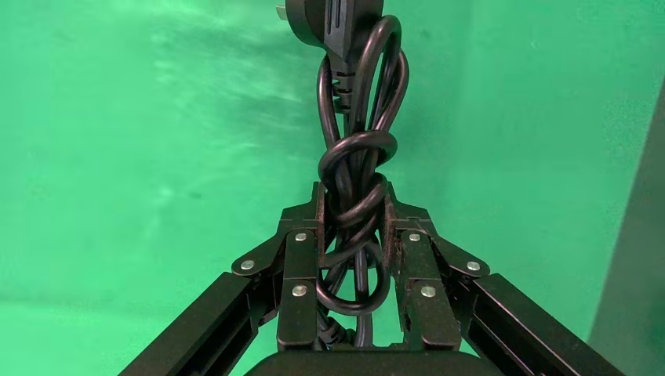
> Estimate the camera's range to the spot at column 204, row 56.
8.0 in
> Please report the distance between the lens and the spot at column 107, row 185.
9.1 in
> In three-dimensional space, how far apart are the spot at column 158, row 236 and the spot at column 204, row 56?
5.0 in
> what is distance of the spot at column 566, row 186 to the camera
8.9 in
